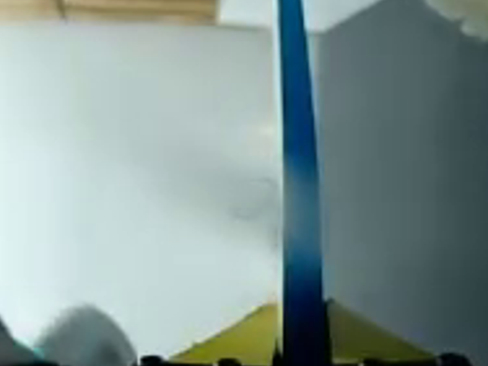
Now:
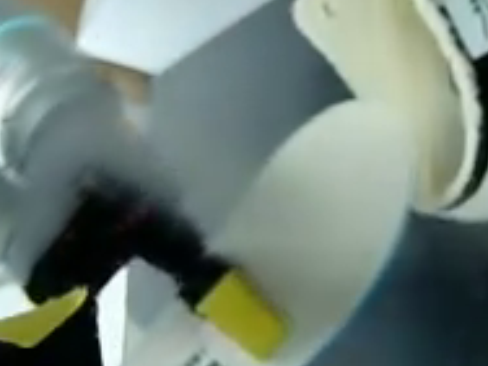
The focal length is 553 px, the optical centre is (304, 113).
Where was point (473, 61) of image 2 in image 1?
out of view
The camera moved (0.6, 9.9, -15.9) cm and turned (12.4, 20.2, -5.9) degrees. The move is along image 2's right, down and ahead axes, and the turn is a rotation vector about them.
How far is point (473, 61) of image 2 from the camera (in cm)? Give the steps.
Match in image 1: out of view, so can't triangulate
Depth ≈ 25.4 cm
